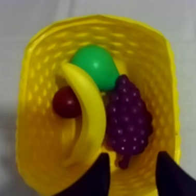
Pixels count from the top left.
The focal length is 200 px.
Question: Quick question, how long is the green pear seen at 95,65, in cm? Format: JSON
Answer: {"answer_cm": 6.8}

Question: How far is the yellow woven basket seen at 32,104 from me, looking through this camera, in cm? Format: JSON
Answer: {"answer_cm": 23.6}

